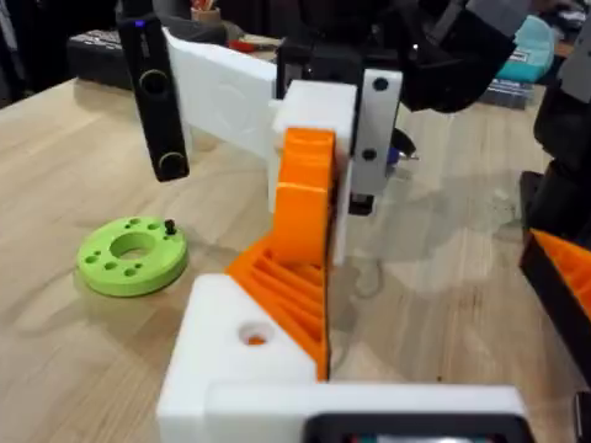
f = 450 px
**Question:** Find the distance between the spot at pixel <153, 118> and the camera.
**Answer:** 320mm.

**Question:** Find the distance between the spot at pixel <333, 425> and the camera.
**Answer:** 105mm.

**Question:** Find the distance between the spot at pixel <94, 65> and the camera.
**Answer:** 721mm.

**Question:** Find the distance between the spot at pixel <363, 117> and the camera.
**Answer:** 225mm.

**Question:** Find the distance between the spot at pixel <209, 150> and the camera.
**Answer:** 582mm.

